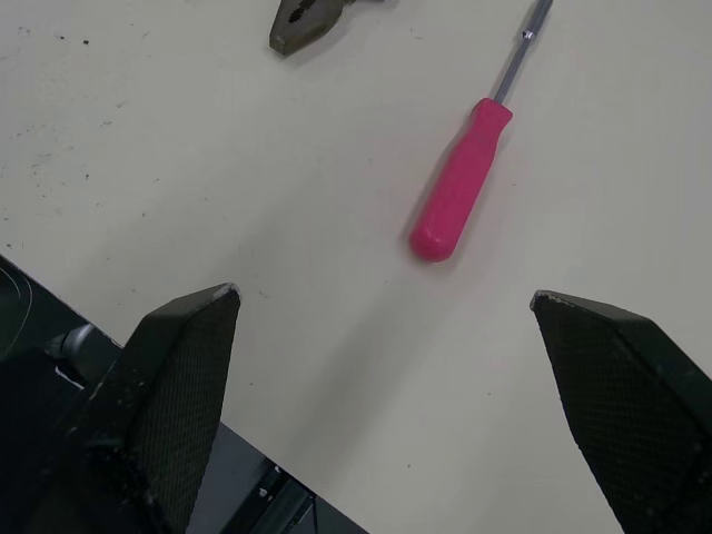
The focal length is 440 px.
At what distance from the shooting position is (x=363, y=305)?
194 mm

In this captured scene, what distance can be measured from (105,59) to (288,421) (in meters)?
0.18

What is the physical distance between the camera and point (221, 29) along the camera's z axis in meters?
0.20

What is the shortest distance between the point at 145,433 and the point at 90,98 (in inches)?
7.23

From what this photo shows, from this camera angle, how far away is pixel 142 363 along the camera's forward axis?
0.06 metres

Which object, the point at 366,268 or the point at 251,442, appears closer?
the point at 251,442

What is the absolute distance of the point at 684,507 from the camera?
0.06 meters

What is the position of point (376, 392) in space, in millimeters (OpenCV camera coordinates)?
(9, 51, 186)

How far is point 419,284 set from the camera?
0.657 feet

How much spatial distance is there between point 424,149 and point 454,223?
4.7 centimetres

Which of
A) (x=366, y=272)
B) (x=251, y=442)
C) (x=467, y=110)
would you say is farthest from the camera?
(x=467, y=110)

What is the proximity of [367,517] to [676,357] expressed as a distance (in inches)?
5.75

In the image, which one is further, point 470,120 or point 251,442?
point 470,120

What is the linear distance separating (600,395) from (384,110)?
175 mm

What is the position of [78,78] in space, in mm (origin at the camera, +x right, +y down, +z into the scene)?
(-121, -85, 187)

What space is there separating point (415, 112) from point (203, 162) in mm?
106

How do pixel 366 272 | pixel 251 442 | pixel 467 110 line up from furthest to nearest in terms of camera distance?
pixel 467 110, pixel 366 272, pixel 251 442

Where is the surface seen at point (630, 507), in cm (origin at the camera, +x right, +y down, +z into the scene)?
(4.4, 3.8, 6.9)

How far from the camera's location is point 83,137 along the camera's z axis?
0.18 metres

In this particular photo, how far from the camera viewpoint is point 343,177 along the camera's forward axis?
0.668 feet

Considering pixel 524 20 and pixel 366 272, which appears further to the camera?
pixel 524 20

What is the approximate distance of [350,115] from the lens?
0.21 metres

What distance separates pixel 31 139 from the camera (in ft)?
0.58
